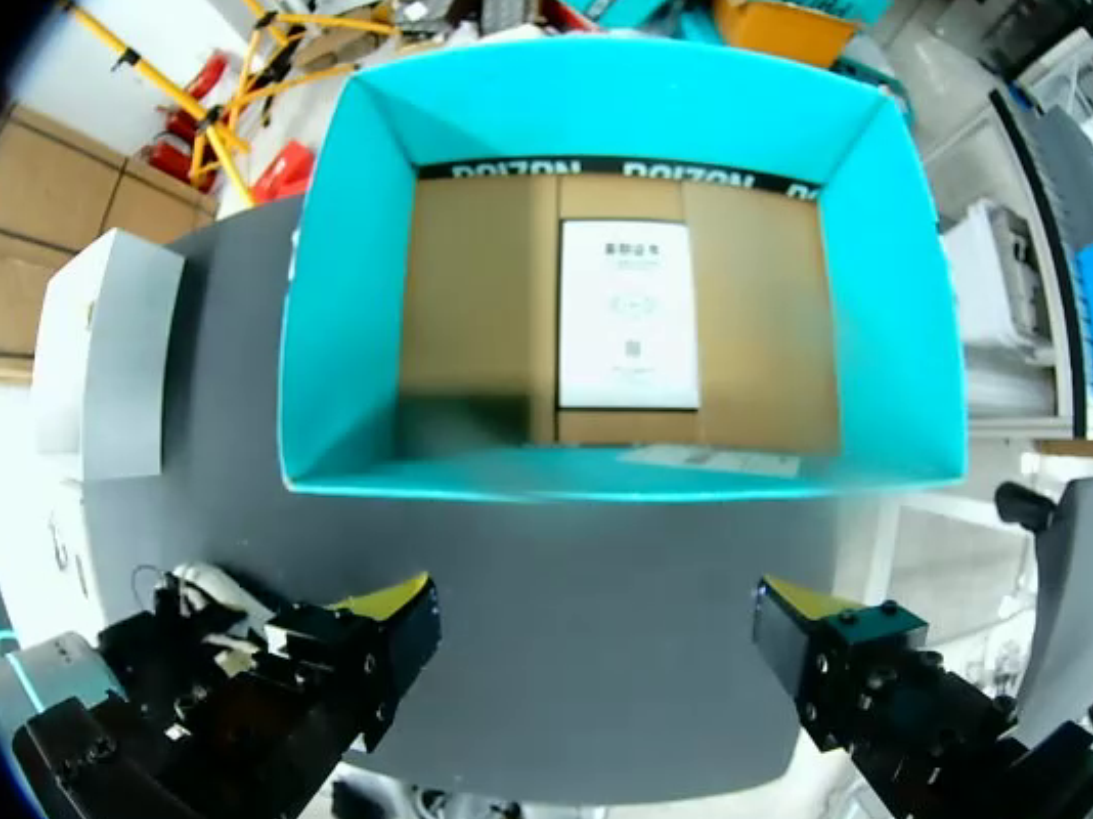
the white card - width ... 11.2 cm.
